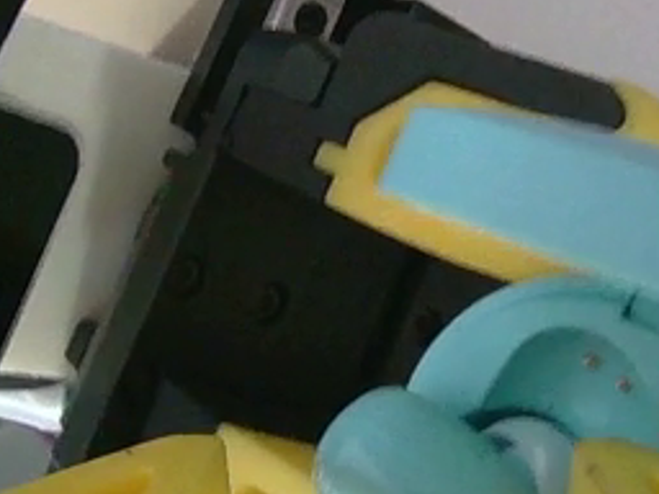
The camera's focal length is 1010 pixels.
The extra depth of the point at <129, 333> over the point at <371, 433> is 1.9 inches.
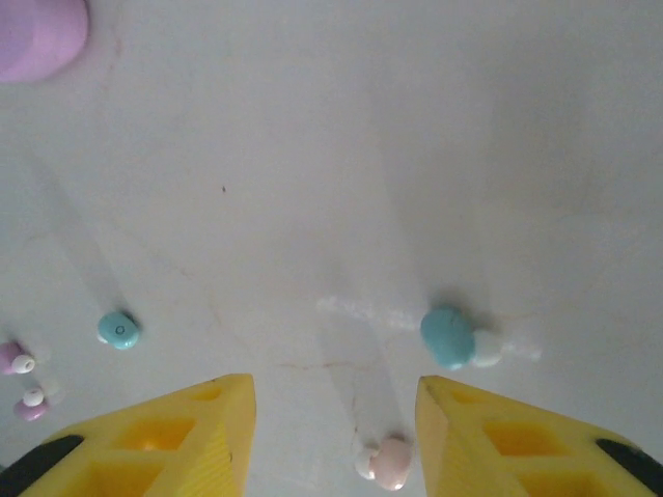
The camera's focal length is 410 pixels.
The extra depth of the point at <388, 240> over the point at <492, 397> is 2.6 inches.
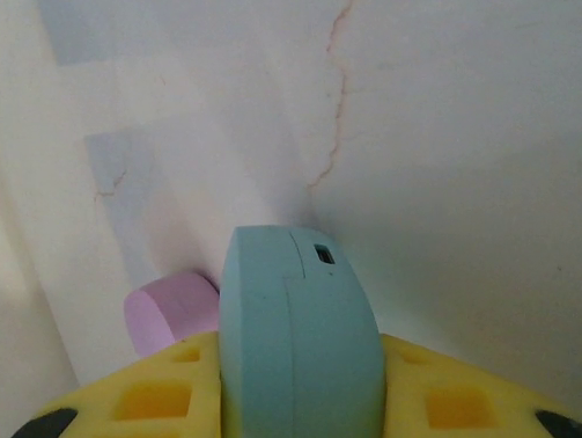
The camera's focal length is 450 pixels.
The extra depth of the point at <96, 338> over the point at <566, 278> is 13.5 inches.
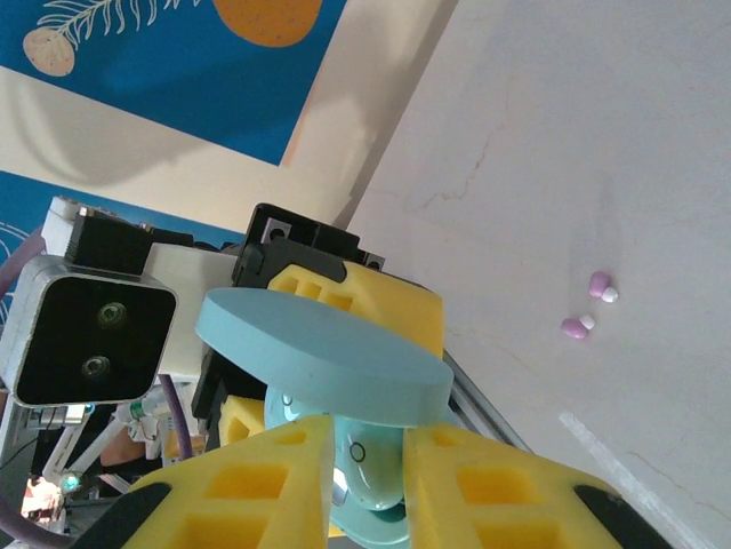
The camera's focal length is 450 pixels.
The extra depth of the point at <83, 56> over the point at <633, 215> is 6.2 inches.
